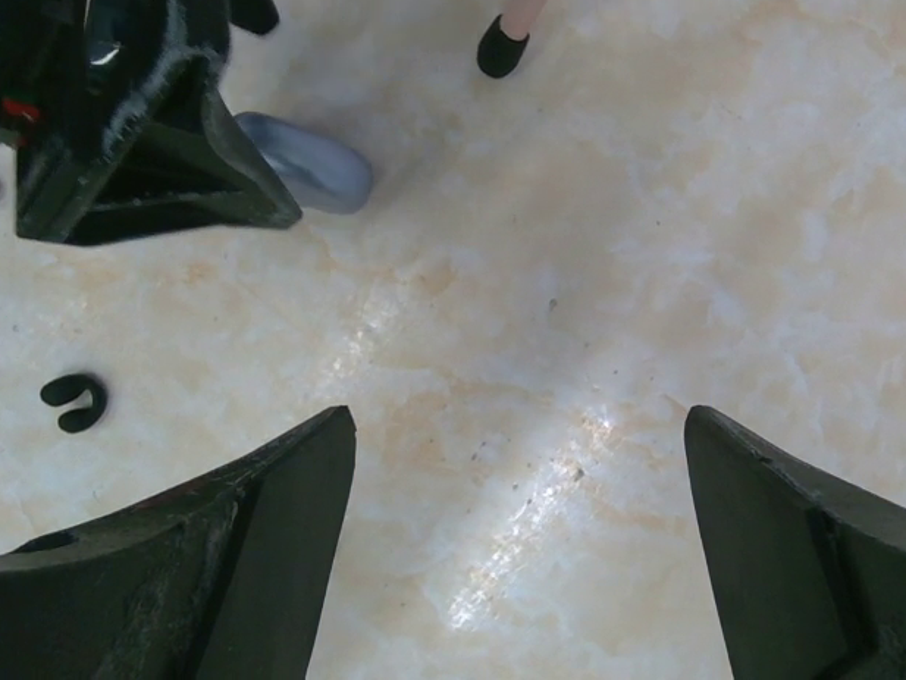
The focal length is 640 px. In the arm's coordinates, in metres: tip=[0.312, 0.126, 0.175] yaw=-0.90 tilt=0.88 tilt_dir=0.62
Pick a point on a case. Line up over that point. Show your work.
Case: at (310, 159)
Going straight down, the gripper lands at: (502, 376)
Gap right in the picture ≈ -0.080 m
Gap up in the picture ≈ 0.092 m
Picture right, in the arm's axes = (cos(yaw), sin(yaw)) = (cos(-0.90), sin(-0.90)) = (0.622, -0.783)
Picture up, in the arm's axes = (-sin(yaw), cos(yaw)) = (0.783, 0.622)
Move = gap right × picture right + gap up × picture up = -0.080 × (0.622, -0.783) + 0.092 × (0.783, 0.622) = (0.022, 0.120) m
New position = tip + move = (0.312, 0.126) + (0.022, 0.120) = (0.334, 0.246) m
Distance to move = √(0.022² + 0.120²) = 0.122 m
Lined up to begin with (within 0.02 m)? 0.122 ≥ 0.02, so no
